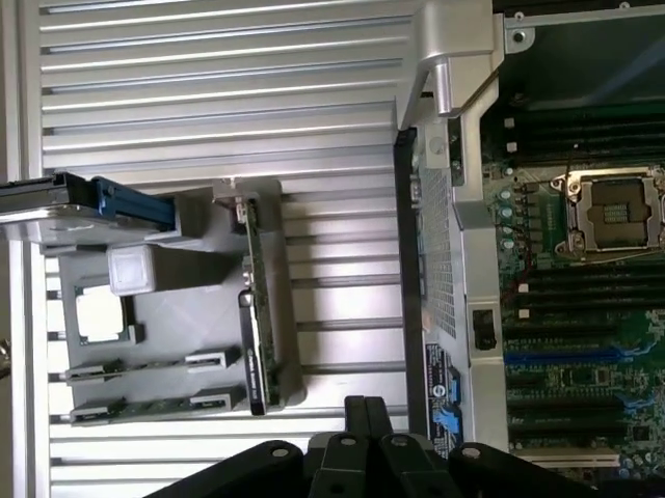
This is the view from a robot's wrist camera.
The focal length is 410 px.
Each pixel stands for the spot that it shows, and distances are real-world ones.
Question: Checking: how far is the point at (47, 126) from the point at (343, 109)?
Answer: 295 millimetres

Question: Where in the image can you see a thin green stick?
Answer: (136, 408)

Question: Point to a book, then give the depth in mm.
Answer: I can't answer that: there isn't a book in the photo.

